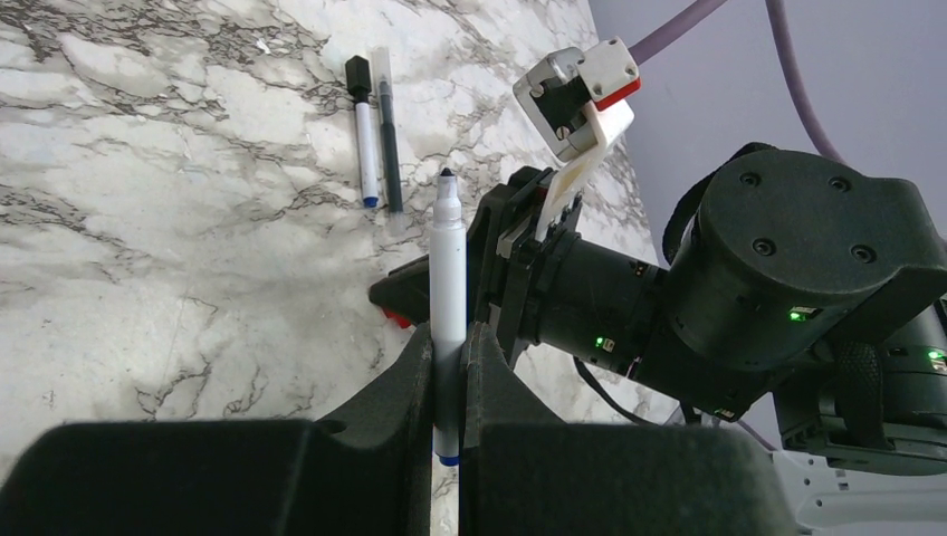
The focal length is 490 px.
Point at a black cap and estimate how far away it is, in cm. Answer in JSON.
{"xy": [356, 66], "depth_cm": 32.1}
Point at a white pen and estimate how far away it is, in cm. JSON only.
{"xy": [448, 235], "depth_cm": 11.2}
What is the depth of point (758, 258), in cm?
14.1
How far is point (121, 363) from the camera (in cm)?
19.4
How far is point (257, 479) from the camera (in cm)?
3.1
